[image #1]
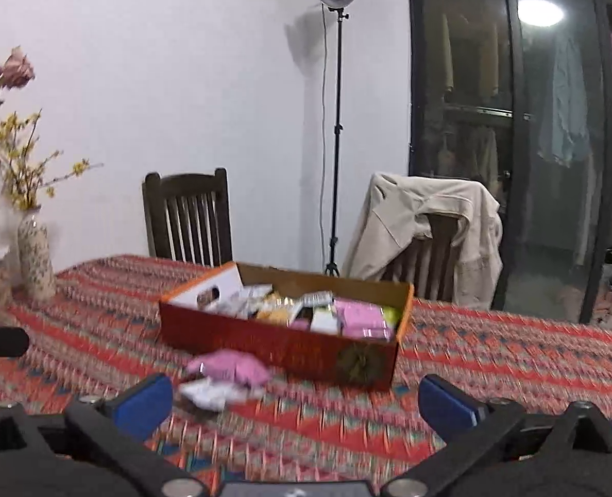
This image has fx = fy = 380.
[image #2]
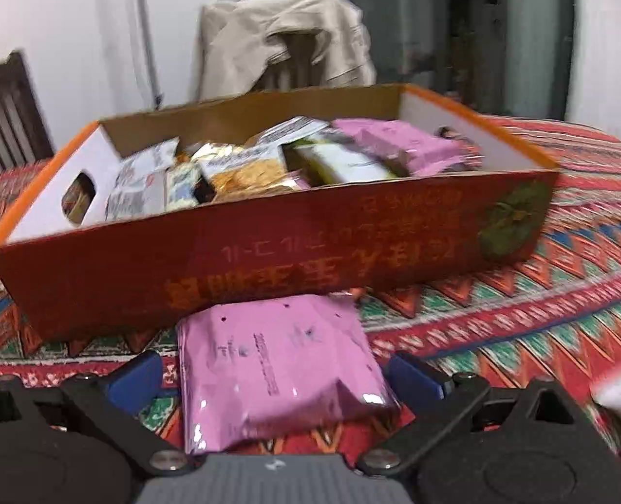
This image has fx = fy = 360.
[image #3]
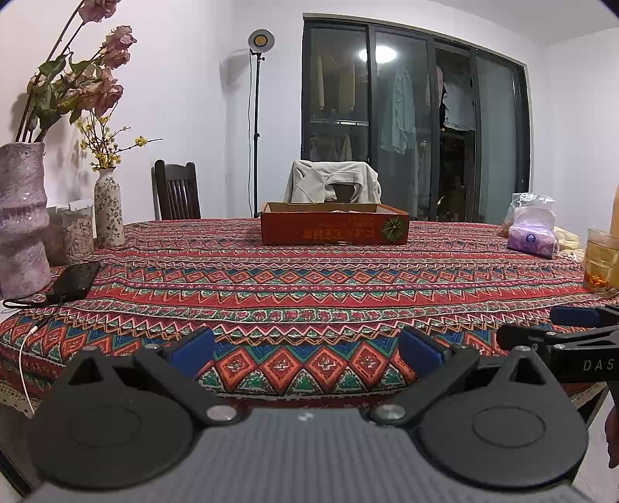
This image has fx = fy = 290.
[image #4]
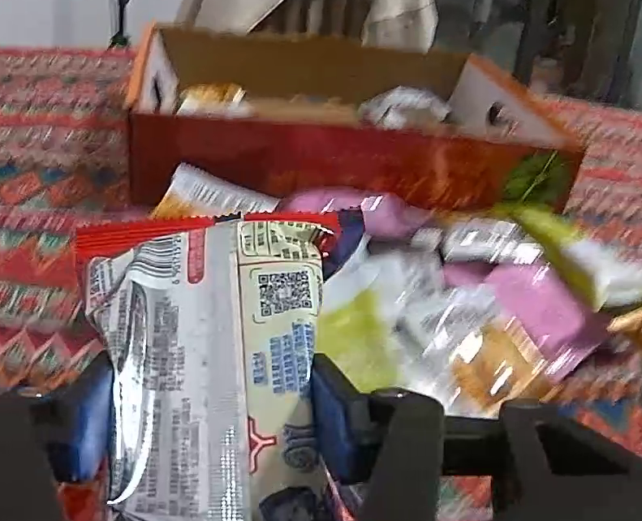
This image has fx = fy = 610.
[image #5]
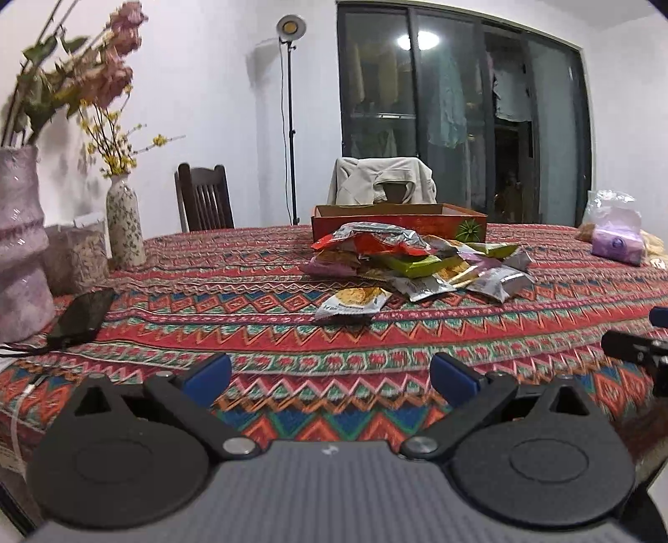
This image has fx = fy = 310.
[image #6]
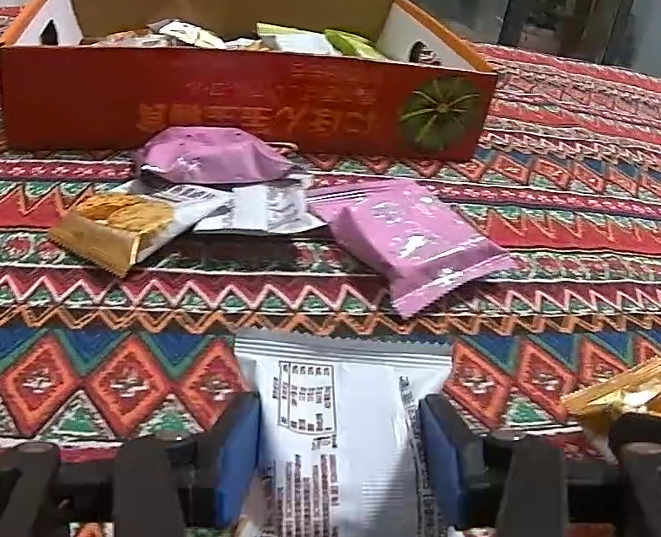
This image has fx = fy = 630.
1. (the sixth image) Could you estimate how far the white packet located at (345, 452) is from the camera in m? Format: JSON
{"estimate_m": 0.13}
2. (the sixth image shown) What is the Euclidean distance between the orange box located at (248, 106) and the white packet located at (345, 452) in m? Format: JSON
{"estimate_m": 0.28}
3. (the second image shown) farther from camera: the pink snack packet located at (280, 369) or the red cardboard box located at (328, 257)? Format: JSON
{"estimate": "red cardboard box"}
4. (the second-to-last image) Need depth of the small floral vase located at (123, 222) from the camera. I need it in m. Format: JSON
{"estimate_m": 0.49}
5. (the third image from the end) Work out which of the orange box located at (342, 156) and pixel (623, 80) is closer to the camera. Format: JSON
{"estimate": "orange box located at (342, 156)"}
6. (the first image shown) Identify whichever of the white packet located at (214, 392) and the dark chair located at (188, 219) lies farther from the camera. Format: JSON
{"estimate": "dark chair"}
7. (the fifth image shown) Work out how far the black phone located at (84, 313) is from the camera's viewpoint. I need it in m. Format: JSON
{"estimate_m": 0.29}
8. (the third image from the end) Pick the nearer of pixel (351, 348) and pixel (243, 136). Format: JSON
{"estimate": "pixel (351, 348)"}
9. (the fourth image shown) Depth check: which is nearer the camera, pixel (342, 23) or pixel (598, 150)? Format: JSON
{"estimate": "pixel (598, 150)"}
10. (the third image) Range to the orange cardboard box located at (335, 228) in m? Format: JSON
{"estimate_m": 0.60}
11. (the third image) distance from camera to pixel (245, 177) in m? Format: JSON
{"estimate_m": 2.11}
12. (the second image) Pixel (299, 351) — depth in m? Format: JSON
{"estimate_m": 0.14}
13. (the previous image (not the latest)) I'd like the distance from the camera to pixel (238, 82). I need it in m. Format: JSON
{"estimate_m": 1.48}
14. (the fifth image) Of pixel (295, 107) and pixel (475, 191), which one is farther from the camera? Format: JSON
{"estimate": "pixel (475, 191)"}
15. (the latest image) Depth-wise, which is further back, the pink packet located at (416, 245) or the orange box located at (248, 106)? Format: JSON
{"estimate": "orange box"}
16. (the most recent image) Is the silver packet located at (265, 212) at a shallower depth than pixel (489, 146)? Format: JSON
{"estimate": true}
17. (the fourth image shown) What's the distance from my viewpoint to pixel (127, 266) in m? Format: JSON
{"estimate_m": 0.15}
